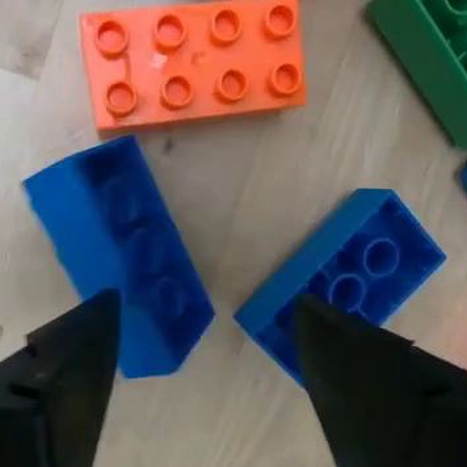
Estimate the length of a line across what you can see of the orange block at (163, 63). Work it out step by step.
True span ≈ 6.3 cm
Endpoints: (86, 74), (302, 45)
Span in pixels = √((302 - 86)² + (74 - 45)²) = 218 px
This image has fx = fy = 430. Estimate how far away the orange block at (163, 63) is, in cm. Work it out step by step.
Distance from the camera = focal length × true span / span in pixels = 430 × 6.3 / 218 = 12.4 cm
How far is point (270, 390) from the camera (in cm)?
16.0
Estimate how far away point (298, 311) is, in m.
0.107
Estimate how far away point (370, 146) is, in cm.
15.1
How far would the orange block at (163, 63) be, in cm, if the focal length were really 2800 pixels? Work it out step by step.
Distance from the camera = focal length × true span / span in pixels = 2800 × 6.3 / 218 = 80.9 cm
